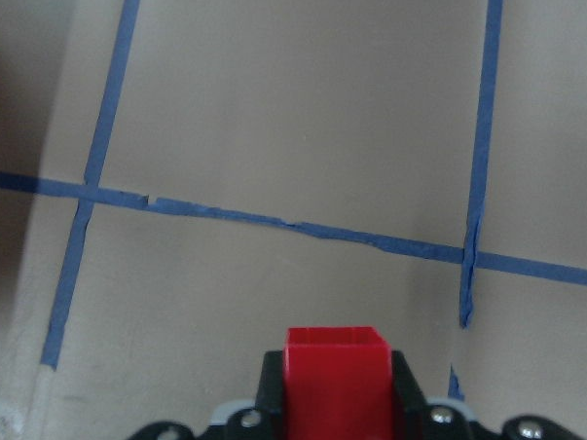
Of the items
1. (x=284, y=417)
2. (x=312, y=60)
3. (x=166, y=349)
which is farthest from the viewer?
(x=312, y=60)

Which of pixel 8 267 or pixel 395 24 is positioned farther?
pixel 395 24

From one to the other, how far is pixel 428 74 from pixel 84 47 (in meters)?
0.221

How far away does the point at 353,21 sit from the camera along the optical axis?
0.294 meters

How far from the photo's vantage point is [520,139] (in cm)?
28.6

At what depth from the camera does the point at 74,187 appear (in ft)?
0.914

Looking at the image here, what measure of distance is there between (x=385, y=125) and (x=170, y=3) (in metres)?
0.160

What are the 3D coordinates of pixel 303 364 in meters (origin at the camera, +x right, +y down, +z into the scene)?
(0.003, 0.043, 0.134)

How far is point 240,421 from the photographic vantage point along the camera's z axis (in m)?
0.112

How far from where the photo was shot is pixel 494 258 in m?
0.277

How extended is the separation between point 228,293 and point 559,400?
0.682ft

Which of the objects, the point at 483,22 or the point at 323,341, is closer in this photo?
the point at 323,341

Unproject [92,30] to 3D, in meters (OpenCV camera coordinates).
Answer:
(-0.129, -0.122, 0.291)

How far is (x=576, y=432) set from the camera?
0.266 meters

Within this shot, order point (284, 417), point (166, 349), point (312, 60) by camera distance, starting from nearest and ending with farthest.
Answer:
point (284, 417)
point (166, 349)
point (312, 60)

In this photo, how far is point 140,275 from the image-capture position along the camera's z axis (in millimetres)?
273

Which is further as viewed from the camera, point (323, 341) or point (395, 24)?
point (395, 24)

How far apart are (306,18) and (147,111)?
11.8cm

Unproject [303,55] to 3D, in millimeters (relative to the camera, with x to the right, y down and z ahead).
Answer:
(6, -106, 290)

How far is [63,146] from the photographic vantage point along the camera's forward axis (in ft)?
0.924

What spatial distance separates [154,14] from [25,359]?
0.227 metres

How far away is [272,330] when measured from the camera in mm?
270

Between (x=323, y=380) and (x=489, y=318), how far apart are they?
0.584 feet
